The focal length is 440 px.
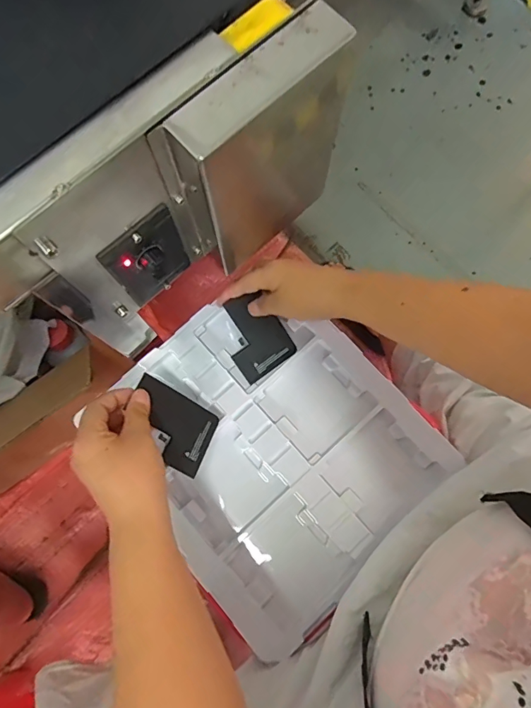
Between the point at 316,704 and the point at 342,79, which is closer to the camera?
the point at 316,704

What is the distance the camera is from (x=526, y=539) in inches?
11.54

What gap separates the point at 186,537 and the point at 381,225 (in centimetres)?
86.8

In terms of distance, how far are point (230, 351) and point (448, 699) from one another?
36.1 cm

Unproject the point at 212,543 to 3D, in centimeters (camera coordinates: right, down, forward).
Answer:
(-5.4, 19.1, 44.8)

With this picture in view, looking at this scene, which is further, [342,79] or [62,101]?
[342,79]

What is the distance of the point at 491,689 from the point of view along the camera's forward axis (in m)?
0.202

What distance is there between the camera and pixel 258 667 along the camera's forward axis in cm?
42.2

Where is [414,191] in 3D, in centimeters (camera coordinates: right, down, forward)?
(36.6, -40.1, 109.4)

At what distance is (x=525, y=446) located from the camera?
42.1cm

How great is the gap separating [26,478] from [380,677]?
2.502 ft

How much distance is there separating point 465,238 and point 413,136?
0.298 m

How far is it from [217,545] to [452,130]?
1.139m

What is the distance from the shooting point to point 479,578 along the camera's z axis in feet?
0.926

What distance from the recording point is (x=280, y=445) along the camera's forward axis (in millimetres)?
465

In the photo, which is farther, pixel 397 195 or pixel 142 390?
pixel 397 195

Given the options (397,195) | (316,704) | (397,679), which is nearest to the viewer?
(397,679)

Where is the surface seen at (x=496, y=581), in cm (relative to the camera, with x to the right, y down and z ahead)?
(14.3, 14.1, 27.5)

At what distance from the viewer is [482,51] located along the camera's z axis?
3.855ft

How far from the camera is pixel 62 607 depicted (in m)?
0.898

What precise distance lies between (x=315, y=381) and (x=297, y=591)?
21.1cm

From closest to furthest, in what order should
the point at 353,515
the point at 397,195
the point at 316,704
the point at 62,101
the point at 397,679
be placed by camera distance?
1. the point at 397,679
2. the point at 316,704
3. the point at 353,515
4. the point at 62,101
5. the point at 397,195

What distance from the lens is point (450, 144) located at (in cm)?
111.0
